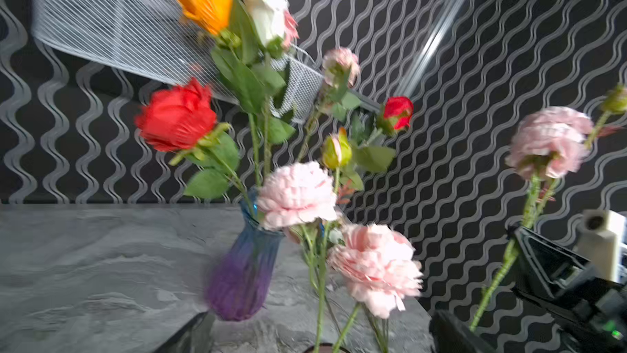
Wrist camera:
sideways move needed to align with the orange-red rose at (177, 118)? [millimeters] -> left 143
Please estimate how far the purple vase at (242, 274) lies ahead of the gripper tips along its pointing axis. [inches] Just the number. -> 9.0
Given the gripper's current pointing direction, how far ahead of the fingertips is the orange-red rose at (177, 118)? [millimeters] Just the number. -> 168
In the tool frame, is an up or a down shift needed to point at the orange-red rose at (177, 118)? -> up
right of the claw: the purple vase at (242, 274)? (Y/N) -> N
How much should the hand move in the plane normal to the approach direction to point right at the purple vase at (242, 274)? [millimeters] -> left 141 / down 199
